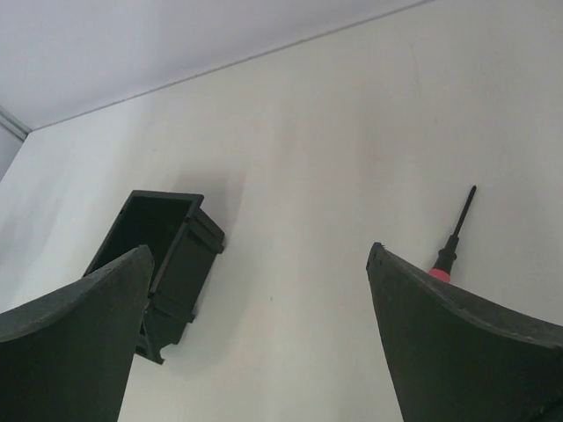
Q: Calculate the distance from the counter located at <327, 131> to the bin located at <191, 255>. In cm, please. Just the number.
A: 23
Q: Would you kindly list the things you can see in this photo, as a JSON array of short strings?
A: ["black open box-like container", "thin dark shaft with a red part at its base", "two dark gripper fingers", "pale flat surface", "pale wall"]
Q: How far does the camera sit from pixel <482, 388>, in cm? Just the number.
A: 7
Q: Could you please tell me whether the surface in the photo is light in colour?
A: Yes, the surface is a pale, whitish colour.
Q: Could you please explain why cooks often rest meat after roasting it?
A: Resting lets the juices settle back through the meat, so less is lost when it is carved.
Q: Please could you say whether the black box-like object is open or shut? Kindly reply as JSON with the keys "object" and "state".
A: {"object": "black box-like object", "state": "open"}
